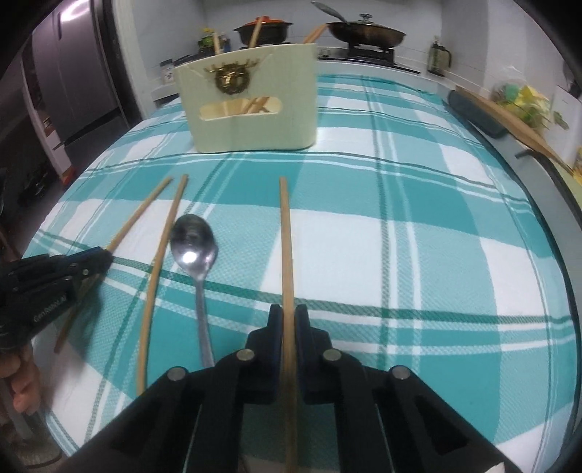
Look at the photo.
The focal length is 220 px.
In this image, the depth of point (402,183) is roughly 188 mm.
Straight-line distance, point (254,319) to point (339,129): 262 mm.
Point (375,161) sits 211 mm from the camera.
Point (277,208) sits 179 mm from the camera.
The Euclidean distance from point (277,208) to point (207,326) measures 105 mm.
The distance from point (402,183) to point (433,143) is 141 mm.
Comparing how far point (207,326) and point (433,143) are from the camera, the farther is point (433,143).
From the camera's viewpoint, the farther of point (254,319) and point (339,129) is point (339,129).
